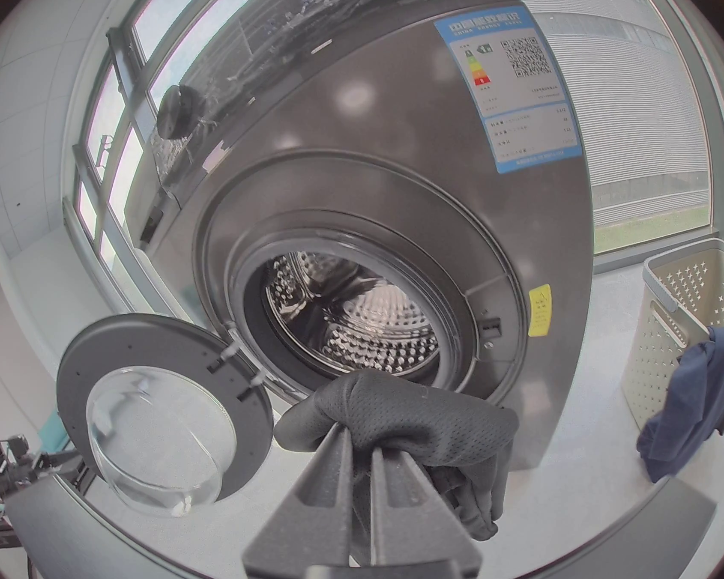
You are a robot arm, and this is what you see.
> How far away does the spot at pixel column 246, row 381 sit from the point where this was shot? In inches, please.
~13.7in
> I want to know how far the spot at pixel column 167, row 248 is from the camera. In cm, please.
~27.4cm
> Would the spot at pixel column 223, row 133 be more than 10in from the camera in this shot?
no
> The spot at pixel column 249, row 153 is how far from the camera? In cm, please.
~16.6cm
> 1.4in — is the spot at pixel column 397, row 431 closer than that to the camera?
no
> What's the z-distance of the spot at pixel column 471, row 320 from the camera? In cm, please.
~20.3cm
